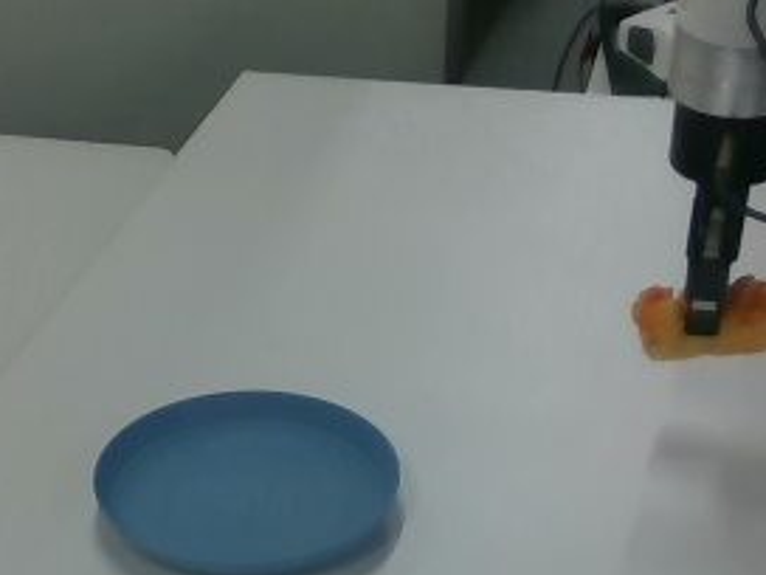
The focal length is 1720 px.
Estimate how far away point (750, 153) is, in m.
1.10
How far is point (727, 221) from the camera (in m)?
1.13
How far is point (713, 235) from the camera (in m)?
1.13
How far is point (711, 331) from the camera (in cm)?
121.7
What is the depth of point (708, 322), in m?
1.21
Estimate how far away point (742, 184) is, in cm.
111.8
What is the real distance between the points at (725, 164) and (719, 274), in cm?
7.3
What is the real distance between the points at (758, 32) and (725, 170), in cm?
9.8
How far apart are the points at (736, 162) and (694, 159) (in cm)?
2.7
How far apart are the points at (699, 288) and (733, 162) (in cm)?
9.7
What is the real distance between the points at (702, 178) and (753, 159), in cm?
3.3
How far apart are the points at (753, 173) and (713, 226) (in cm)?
4.2
